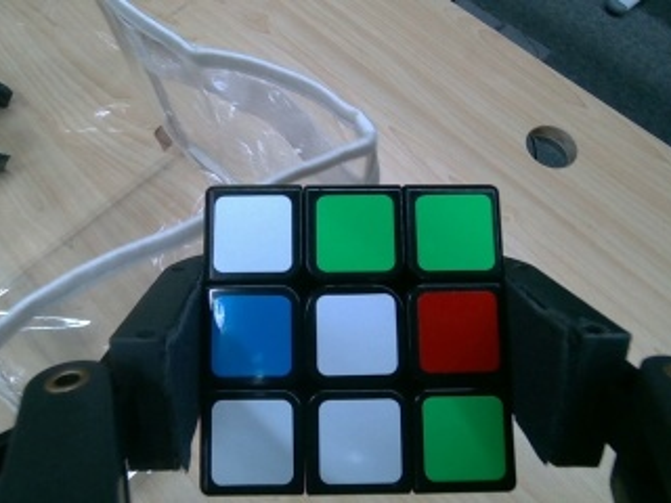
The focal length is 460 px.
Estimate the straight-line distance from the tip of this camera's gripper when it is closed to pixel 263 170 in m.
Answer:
0.324

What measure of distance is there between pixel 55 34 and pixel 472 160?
0.451 m

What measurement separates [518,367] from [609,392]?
0.016 meters

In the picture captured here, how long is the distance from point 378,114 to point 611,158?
230 mm

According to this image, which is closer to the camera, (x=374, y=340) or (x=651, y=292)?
(x=374, y=340)

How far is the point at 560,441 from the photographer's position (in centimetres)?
7.4

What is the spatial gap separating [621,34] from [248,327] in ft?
5.495

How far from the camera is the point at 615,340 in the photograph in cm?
6.8

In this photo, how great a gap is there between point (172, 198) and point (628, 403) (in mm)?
387

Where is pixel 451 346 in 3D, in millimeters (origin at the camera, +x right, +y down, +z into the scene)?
(22, 18, 87)

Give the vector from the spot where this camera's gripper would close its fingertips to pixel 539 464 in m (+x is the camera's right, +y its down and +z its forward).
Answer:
(0.149, 0.150, 0.232)

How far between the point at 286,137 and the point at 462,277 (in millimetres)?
354

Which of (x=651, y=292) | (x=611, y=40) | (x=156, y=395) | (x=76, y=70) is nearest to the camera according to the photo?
(x=156, y=395)

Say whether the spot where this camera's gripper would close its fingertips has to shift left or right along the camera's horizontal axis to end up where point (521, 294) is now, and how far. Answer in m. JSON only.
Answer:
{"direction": "right", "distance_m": 0.032}

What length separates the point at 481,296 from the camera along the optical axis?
0.089 m

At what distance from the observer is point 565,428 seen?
7.3cm

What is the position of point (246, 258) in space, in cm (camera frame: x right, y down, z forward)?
(-1.7, 0.1, 8.7)

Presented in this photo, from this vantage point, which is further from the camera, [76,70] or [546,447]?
[76,70]

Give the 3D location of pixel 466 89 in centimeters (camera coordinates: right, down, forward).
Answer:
(13.4, -16.7, 47.7)

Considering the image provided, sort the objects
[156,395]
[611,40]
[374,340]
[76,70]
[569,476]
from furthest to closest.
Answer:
[611,40] > [76,70] > [569,476] > [374,340] > [156,395]

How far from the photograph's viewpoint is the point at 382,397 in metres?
0.085

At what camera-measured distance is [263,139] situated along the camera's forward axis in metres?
0.432

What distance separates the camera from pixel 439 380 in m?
0.086

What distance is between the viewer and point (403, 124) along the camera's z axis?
1.483 ft

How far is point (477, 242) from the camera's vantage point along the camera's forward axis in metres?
0.091

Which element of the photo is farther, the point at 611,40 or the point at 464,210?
the point at 611,40

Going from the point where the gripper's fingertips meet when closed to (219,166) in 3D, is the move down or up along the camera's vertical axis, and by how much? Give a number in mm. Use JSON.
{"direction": "up", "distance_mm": 85}
